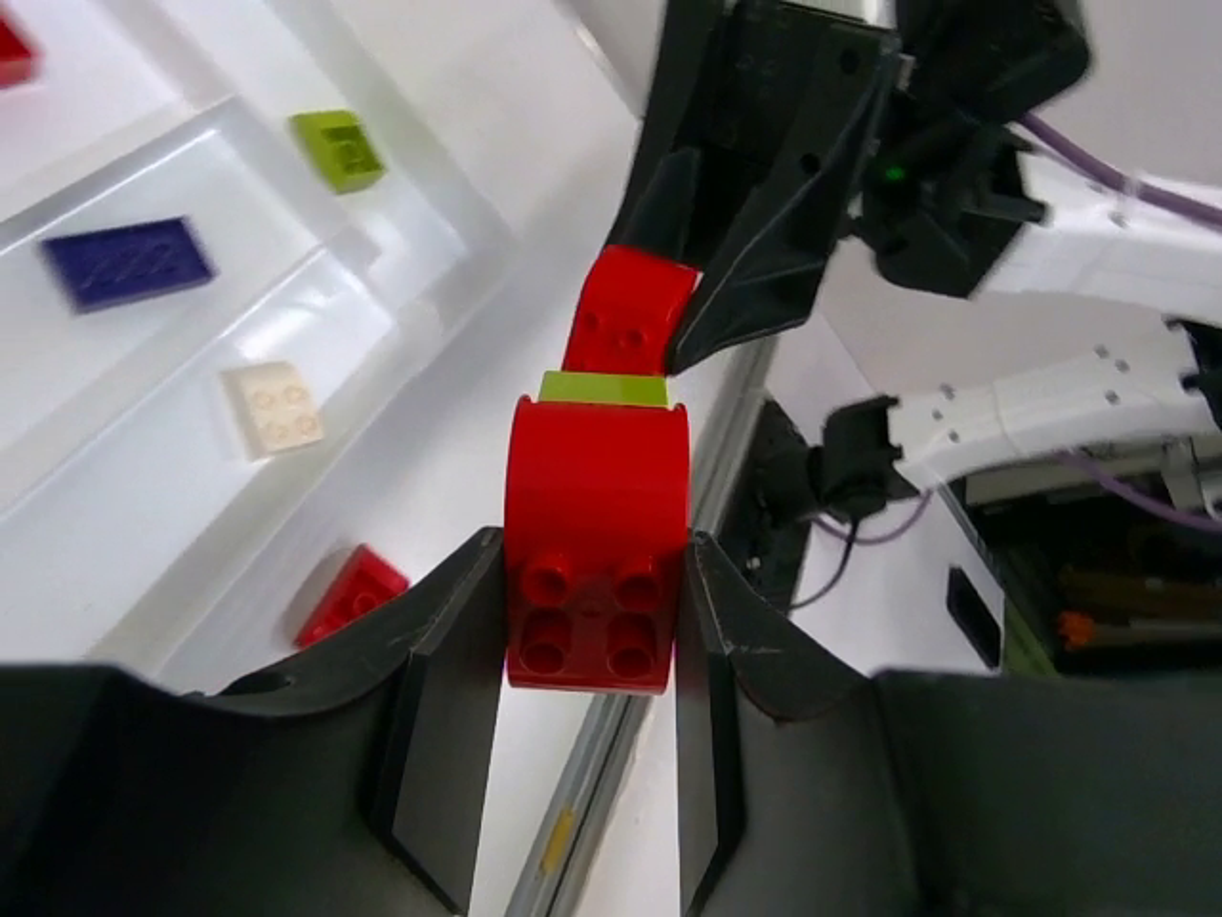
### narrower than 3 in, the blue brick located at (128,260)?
Yes.

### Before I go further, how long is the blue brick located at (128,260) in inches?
Around 2.5 in.

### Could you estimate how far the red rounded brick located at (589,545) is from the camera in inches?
Around 5.2 in.

